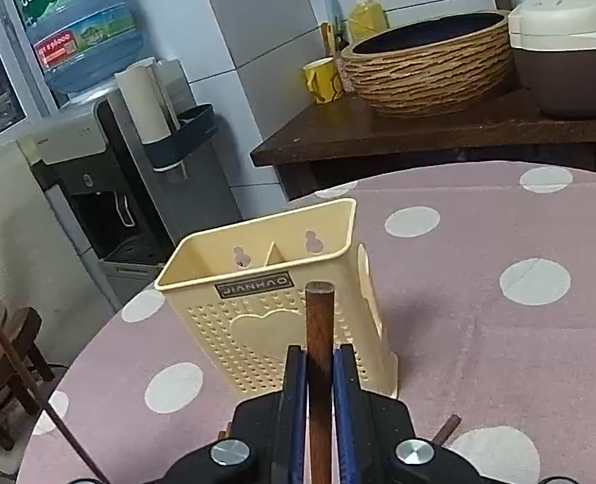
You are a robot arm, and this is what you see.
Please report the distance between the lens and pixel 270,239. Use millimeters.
Approximately 365 mm

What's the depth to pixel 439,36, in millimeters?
Approximately 1036 mm

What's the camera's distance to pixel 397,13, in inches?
Approximately 45.0 in

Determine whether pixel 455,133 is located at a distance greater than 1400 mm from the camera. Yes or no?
No

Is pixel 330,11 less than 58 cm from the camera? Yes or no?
No

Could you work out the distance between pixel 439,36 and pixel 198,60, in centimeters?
Approximately 57.8 cm

